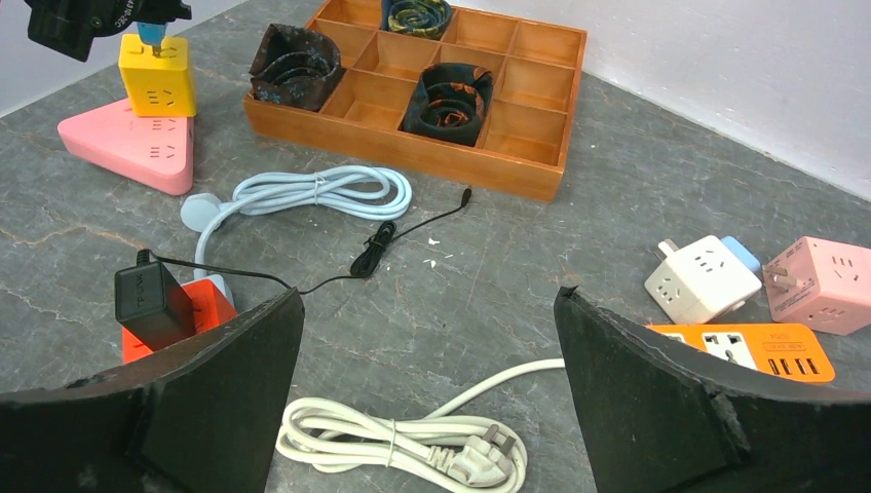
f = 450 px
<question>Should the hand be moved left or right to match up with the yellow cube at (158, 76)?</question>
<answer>left</answer>
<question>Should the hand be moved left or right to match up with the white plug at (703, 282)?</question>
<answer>right</answer>
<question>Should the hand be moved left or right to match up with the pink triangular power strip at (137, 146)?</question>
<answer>left</answer>
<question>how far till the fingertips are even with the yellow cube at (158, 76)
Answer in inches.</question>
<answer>12.8</answer>
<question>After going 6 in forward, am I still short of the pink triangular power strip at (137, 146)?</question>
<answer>yes</answer>
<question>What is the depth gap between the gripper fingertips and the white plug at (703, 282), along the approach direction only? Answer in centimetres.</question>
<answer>12.1</answer>
